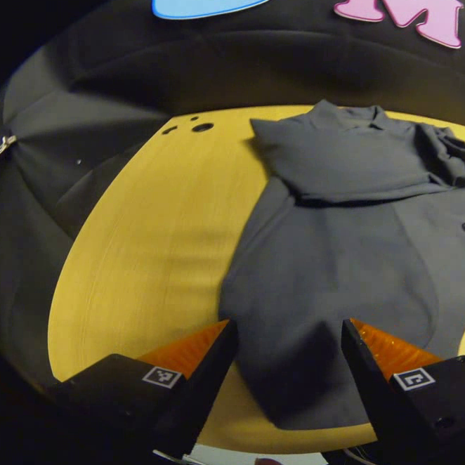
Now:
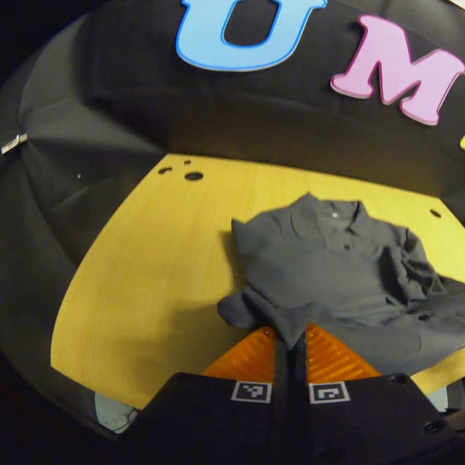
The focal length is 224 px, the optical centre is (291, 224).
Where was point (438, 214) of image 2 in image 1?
out of view
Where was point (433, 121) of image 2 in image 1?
[456, 45]
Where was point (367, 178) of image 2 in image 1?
[402, 109]
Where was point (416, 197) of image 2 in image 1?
[459, 128]
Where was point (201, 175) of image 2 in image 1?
[212, 124]
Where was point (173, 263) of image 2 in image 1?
[179, 218]
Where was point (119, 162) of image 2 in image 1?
[121, 138]
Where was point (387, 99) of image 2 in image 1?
[401, 22]
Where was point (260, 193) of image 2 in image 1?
hidden
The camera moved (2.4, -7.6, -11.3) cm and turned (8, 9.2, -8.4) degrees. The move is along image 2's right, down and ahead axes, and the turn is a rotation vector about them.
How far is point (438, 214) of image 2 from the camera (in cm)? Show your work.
Match in image 1: out of view, so can't triangulate
Estimated depth: about 72.0 cm
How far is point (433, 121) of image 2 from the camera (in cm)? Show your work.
Match in image 1: (456, 45)
Lens distortion: too large to triangulate
Estimated depth: about 52.2 cm
